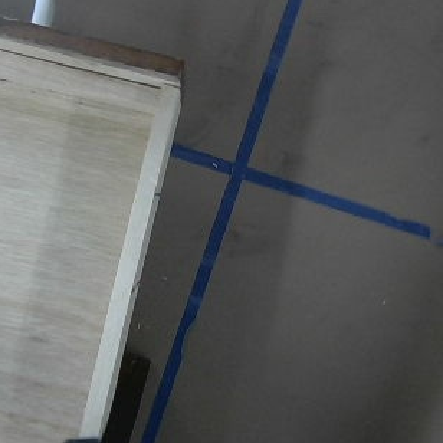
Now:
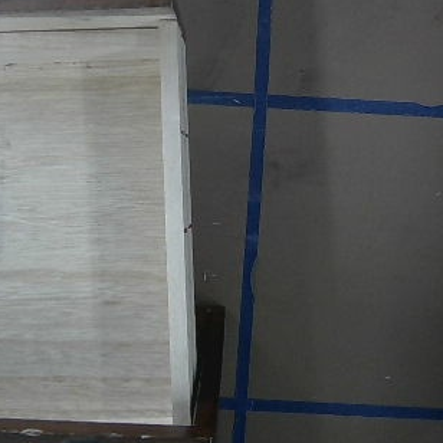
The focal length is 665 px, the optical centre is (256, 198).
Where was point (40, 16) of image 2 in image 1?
[48, 49]
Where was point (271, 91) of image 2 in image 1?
[250, 164]
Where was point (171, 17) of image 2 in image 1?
[176, 84]
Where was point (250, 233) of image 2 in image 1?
[194, 295]
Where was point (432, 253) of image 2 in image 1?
[364, 358]
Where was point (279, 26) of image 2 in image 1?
[274, 105]
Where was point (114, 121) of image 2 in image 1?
[91, 162]
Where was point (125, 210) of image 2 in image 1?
[78, 252]
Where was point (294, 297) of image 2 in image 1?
[220, 367]
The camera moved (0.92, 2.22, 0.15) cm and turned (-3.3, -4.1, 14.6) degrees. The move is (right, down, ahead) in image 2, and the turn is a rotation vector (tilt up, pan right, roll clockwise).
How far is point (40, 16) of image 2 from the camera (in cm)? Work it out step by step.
Match in image 1: (48, 49)
Lens distortion: small
With the camera's turn undone = (48, 49) rotated by (3.3, 4.1, -14.6) degrees = (61, 63)
Disparity in y = 63 - 16 = 47 px
Pixels from centre = 63 - 198 = -135 px
Depth = (focal length * move down - pixels from centre * move ahead) / disparity = (665 * 2.22 - (-135) * 0.15) / 47 = (1476.3 - (-20.25)) / 47 = 1496.55 / 47 = 31.8 cm
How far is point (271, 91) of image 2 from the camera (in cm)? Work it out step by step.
Match in image 1: (250, 164)
Lens distortion: small
With the camera's turn undone = (250, 164) rotated by (3.3, 4.1, -14.6) degrees = (284, 122)
Disparity in y = 122 - 91 = 31 px
Pixels from centre = 122 - 198 = -76 px
Depth = (focal length * move down - pixels from centre * move ahead) / disparity = (665 * 2.22 - (-76) * 0.15) / 31 = (1476.3 - (-11.4)) / 31 = 1487.7 / 31 = 48.0 cm
